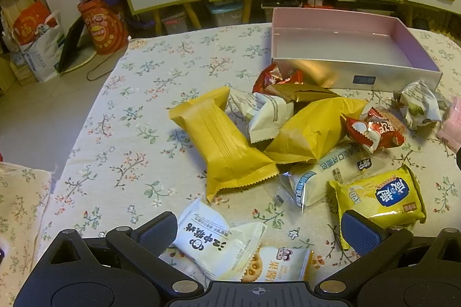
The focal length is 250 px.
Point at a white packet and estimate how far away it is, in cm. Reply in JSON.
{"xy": [221, 250], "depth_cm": 19.0}
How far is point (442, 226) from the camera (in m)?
0.195
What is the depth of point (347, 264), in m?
0.191
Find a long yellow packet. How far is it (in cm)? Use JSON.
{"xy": [314, 130], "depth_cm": 21.9}
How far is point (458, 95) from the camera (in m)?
0.314
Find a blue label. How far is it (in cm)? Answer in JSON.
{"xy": [395, 191], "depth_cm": 19.8}
